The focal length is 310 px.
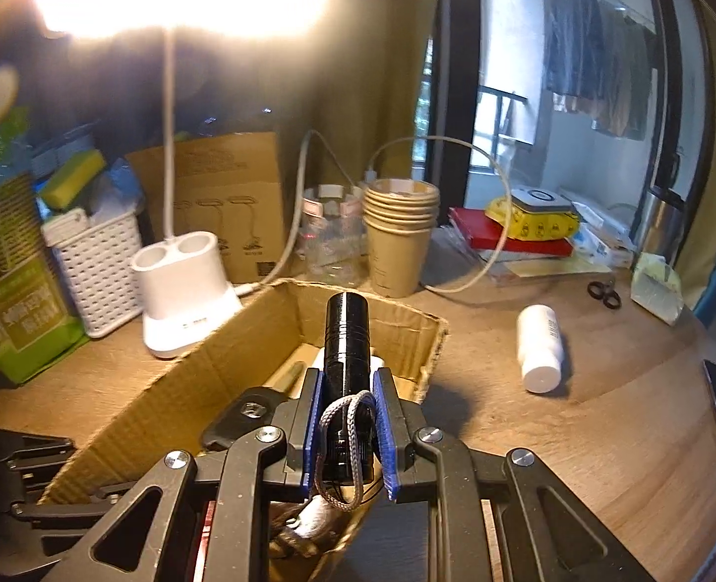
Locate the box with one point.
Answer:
[233,363]

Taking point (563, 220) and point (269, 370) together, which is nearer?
point (269, 370)

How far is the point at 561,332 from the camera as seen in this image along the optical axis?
0.916 ft

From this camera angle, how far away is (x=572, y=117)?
5.209ft

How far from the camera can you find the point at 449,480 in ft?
0.200

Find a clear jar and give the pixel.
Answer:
(329, 239)

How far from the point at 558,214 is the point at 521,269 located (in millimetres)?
103

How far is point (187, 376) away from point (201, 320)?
11.8 cm

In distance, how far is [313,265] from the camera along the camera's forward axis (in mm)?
311

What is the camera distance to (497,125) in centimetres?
190.2

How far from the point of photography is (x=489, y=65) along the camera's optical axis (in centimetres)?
179.5

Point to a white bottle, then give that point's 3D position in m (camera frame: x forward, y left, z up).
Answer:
(540, 349), at (0.211, -0.147, -0.046)

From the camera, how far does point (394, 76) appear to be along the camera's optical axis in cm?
33.2

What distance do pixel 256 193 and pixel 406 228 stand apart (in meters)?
0.150

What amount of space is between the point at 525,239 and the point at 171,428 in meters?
0.437

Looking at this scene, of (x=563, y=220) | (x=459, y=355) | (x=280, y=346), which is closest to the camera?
(x=280, y=346)

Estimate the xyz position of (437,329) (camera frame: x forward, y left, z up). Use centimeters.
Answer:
(19.3, -5.1, -2.4)

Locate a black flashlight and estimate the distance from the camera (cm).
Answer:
(347, 339), 12.9 cm

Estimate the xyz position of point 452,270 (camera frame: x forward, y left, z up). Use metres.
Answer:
(0.376, -0.121, 0.027)

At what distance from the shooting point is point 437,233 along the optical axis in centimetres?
46.0
